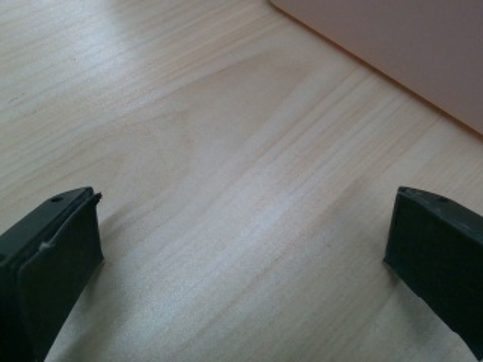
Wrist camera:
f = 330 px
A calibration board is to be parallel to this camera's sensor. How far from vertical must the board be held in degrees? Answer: ~62°
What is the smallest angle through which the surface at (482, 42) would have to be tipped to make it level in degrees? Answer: ~87°
